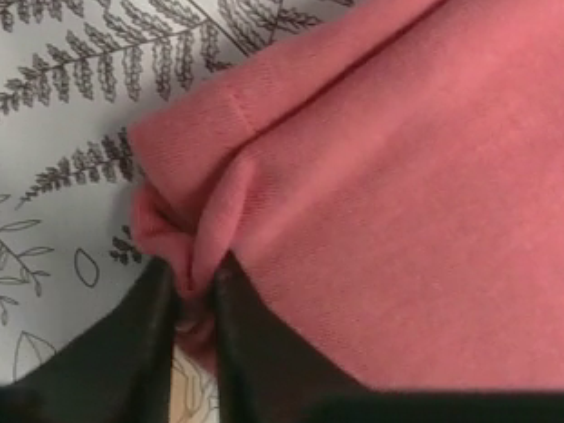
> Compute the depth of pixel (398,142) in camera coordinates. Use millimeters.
139 mm
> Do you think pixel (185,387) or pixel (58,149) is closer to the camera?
pixel (58,149)
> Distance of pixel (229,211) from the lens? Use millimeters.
135 mm
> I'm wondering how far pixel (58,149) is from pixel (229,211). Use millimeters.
36 mm
